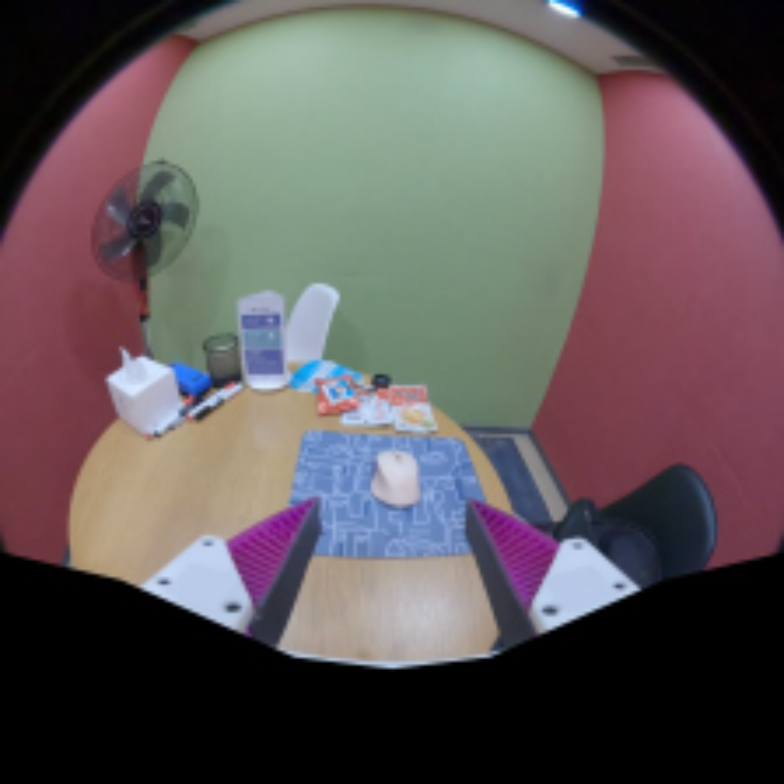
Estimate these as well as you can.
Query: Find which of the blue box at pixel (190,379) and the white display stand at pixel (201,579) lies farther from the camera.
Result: blue box
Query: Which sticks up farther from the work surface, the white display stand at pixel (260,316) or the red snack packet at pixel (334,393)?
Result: white display stand
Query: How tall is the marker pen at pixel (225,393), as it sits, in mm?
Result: 16
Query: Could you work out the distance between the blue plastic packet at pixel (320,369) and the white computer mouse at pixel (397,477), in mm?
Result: 403
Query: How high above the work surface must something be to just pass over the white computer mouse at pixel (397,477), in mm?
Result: 41
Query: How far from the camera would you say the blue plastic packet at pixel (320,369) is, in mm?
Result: 741
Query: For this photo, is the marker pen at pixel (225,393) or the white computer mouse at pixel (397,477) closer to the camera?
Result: white computer mouse
